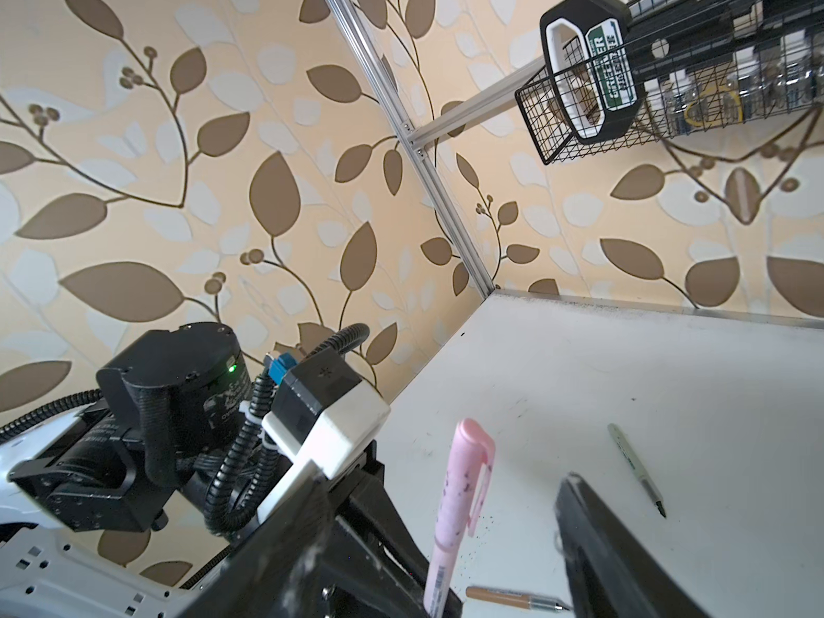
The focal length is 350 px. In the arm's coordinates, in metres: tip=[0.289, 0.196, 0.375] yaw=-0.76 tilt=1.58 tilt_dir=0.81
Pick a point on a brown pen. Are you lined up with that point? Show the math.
Brown pen: at (504, 597)
Where the gripper would land if lowered vertically: below the picture
Error right in the picture: about -0.120 m
Error up in the picture: about 0.159 m
Picture right, in the arm's axes = (cos(yaw), sin(yaw)) = (cos(-0.76), sin(-0.76)) = (0.725, -0.689)
Picture up, in the arm's axes = (-sin(yaw), cos(yaw)) = (0.689, 0.725)
Move = error right * picture right + error up * picture up = -0.120 * (0.725, -0.689) + 0.159 * (0.689, 0.725) = (0.023, 0.198) m
New position = tip + move = (0.289, 0.196) + (0.023, 0.198) = (0.312, 0.394) m
Length of the move = sqrt(0.023^2 + 0.198^2) = 0.199 m
Lined up (within 0.02 m)? 0.199 >= 0.02, so no
